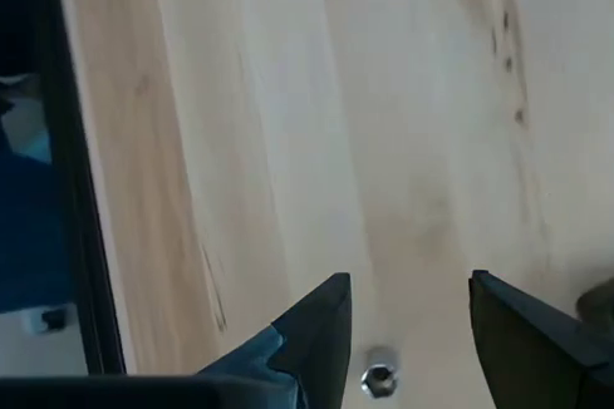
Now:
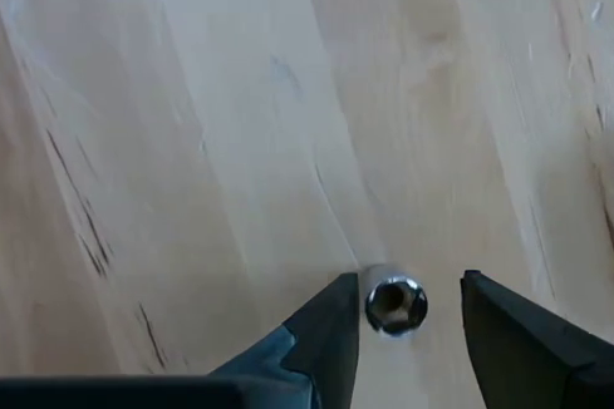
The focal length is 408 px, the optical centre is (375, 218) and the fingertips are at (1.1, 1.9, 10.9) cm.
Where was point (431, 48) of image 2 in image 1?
[433, 209]
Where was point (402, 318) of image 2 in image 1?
[387, 386]
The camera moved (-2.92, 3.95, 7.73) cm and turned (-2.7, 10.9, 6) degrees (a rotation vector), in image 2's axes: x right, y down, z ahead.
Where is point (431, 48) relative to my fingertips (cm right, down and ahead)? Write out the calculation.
Match in image 1: (433, 209)
Lens distortion: small
Corrected for the turn = (433, 209) rotated by (2.7, -10.9, -6) degrees = (353, 188)
Parallax in y = 188 - 48 = 140 px
Pixels from centre = 188 - 218 = -30 px
Depth = (focal length × move down - pixels from centre × move ahead) / parallax = (408 × 3.95 - (-30) × 7.73) / 140 = (1611.6 - (-231.9)) / 140 = 1843.5 / 140 = 13.2 cm
Right of the camera = (x - centre x) × depth / focal length = (431 - 375) × 13.2 / 408 = 1.8 cm
Down from the camera = (y - centre y) × depth / focal length = (48 - 218) × 13.2 / 408 = -5.5 cm
Offset = (right, down, depth) - fingertips = (1.8, -5.5, 13.2) - (1.1, 1.9, 10.9) = (0.7, -7.4, 2.3) cm
Would the fingertips close on that exact spot? no
